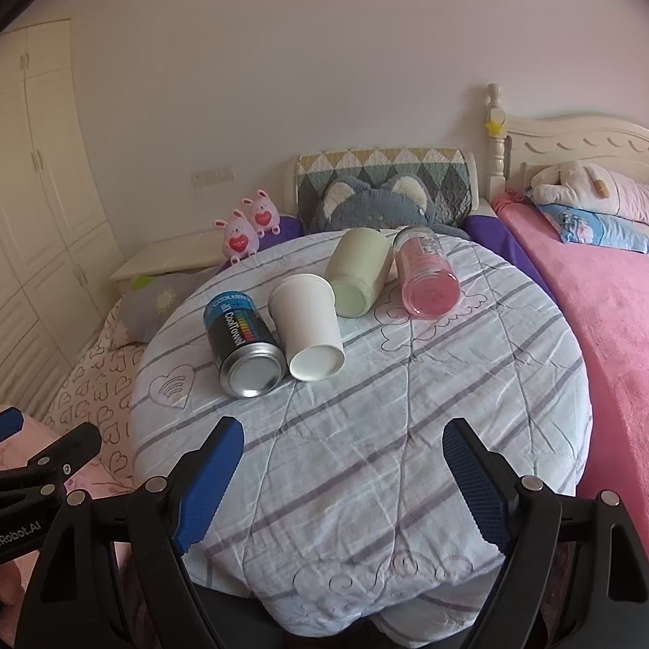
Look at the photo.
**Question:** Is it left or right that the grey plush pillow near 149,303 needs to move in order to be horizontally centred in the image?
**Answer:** right

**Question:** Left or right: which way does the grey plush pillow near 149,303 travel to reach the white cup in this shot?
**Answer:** right

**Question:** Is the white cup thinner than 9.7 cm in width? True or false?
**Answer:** True

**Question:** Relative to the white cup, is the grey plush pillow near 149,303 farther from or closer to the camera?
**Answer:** farther

